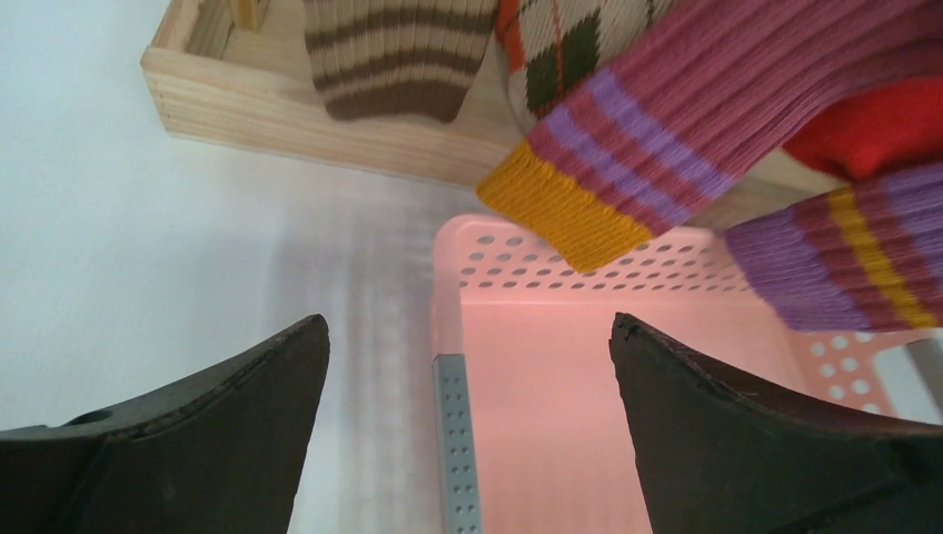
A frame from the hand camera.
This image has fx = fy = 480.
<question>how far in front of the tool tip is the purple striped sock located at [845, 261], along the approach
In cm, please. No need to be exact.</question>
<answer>Still 6 centimetres.</answer>
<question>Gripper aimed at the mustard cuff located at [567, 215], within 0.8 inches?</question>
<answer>No.</answer>
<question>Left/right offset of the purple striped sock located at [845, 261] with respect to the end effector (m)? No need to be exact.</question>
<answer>For the purple striped sock located at [845, 261]: 0.17 metres to the right.</answer>
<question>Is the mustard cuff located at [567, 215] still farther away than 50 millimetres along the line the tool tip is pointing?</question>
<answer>Yes.</answer>
